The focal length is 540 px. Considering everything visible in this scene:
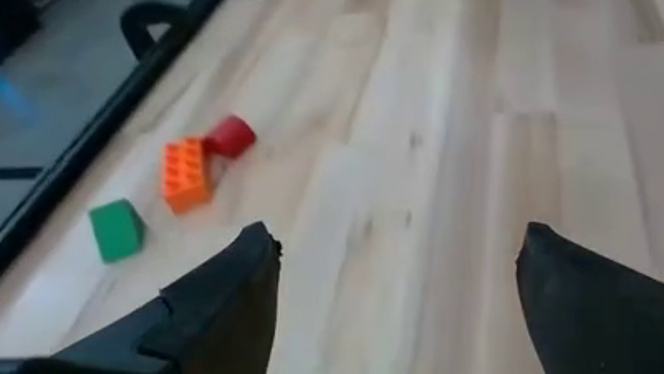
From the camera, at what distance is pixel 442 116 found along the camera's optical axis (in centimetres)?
41.5

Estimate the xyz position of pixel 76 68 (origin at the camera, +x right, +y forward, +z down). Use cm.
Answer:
(-140.3, 295.3, -65.4)

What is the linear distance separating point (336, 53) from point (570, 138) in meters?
0.25

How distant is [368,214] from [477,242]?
0.08m

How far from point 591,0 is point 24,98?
3033 mm

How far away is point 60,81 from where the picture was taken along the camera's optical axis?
2884 mm

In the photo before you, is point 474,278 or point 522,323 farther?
point 474,278

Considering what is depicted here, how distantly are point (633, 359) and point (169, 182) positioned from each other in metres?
0.38

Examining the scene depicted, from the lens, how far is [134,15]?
2.143 feet

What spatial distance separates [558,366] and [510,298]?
0.21 metres

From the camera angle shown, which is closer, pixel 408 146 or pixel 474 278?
pixel 474 278

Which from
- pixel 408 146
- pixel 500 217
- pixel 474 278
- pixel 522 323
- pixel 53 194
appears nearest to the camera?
pixel 522 323

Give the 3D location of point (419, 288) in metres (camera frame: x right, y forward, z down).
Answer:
(0.051, 0.311, 0.058)

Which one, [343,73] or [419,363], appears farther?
[343,73]

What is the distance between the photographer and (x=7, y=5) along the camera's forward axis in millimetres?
3368

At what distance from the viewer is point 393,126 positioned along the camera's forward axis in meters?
0.42

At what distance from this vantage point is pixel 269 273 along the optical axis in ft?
0.31

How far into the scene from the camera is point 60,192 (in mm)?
472

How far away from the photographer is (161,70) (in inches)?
23.59

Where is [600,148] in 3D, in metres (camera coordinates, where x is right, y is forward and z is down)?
(0.178, 0.349, -0.026)

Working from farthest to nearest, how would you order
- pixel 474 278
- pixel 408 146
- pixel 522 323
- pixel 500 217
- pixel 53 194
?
pixel 53 194
pixel 408 146
pixel 500 217
pixel 474 278
pixel 522 323

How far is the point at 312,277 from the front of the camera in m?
0.34

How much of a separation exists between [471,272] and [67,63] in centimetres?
322.9
